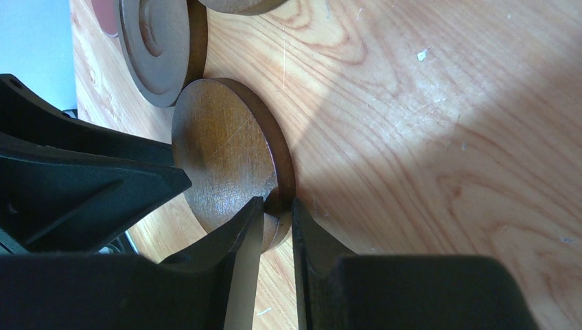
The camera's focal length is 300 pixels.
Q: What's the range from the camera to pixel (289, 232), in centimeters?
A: 16.2 cm
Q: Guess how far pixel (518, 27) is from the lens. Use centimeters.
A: 7.5 cm
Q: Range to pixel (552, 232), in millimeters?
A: 81 mm
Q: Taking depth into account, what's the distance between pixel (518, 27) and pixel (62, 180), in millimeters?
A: 190 mm
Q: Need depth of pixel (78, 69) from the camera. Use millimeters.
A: 376 mm
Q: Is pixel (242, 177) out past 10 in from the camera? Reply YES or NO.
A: NO
